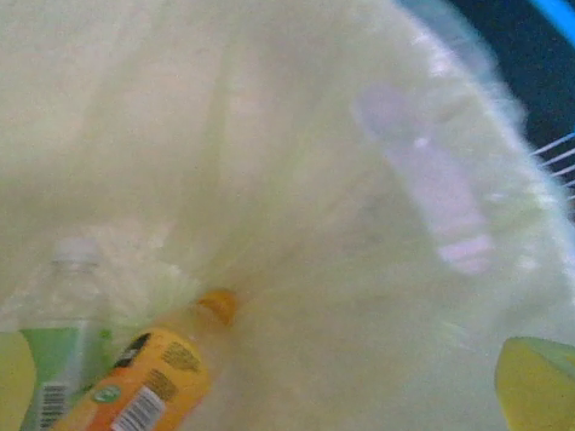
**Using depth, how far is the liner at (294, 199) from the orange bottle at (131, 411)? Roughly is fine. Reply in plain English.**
Measured point to point, the liner at (294, 199) and the orange bottle at (131, 411) are 152 mm apart.

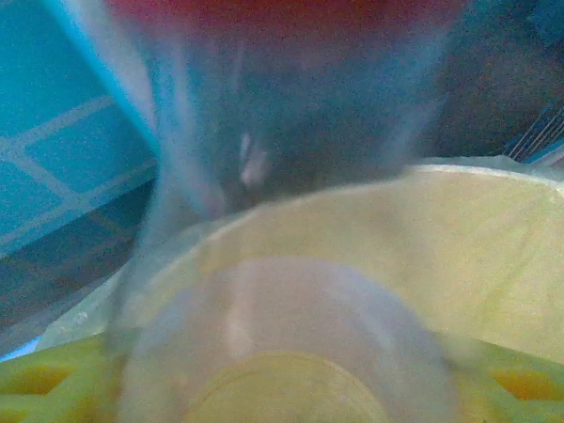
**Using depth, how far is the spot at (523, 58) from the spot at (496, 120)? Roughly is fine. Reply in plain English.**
Measured point to point, the spot at (523, 58) and the spot at (496, 120) are 75 mm apart.

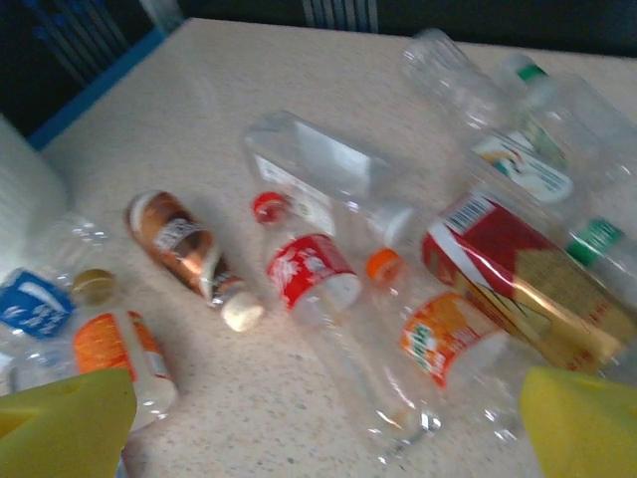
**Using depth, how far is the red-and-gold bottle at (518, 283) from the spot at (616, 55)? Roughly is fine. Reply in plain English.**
Measured point to point, the red-and-gold bottle at (518, 283) and the spot at (616, 55) are 372 mm apart.

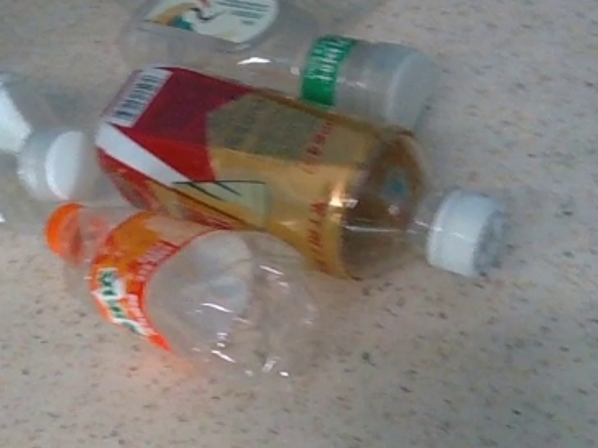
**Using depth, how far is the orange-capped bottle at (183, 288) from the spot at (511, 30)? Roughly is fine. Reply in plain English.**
Measured point to point, the orange-capped bottle at (183, 288) and the spot at (511, 30) are 226 mm apart.

